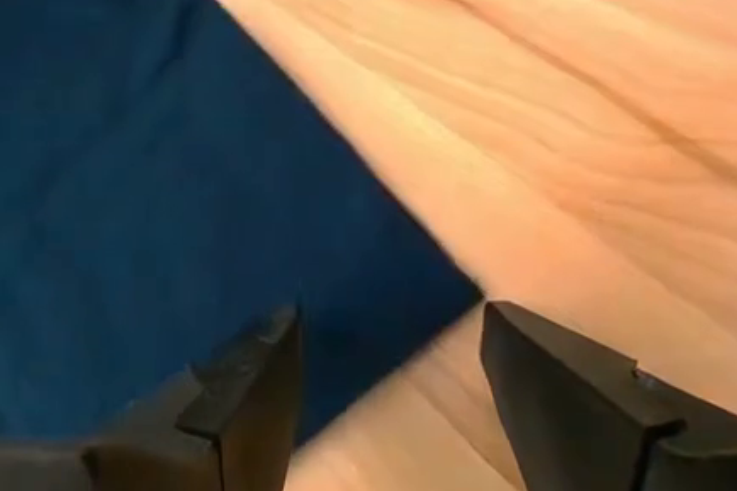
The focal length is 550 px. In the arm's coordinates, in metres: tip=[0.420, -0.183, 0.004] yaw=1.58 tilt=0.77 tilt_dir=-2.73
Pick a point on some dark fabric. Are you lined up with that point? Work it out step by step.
Dark fabric: pixel (87, 189)
Where the gripper would land if it went straight down: (412, 337)
Gap right in the image ~ -0.097 m
Gap up in the image ~ 0.049 m
Image right, in the arm's axes = (cos(yaw), sin(yaw)) = (cos(1.58), sin(1.58)) = (-0.009, 1.000)
Image up, in the arm's axes = (-sin(yaw), cos(yaw)) = (-1.000, -0.009)
Move = gap right * image right + gap up * image up = -0.097 * (-0.009, 1.000) + 0.049 * (-1.000, -0.009) = (-0.048, -0.097) m
Goal = tip + move = (0.420, -0.183) + (-0.048, -0.097) = (0.372, -0.280) m
Length of the move = sqrt((-0.048)**2 + (-0.097)**2) = 0.108 m
Lined up (within 0.02 m)? 0.108 >= 0.02, so no
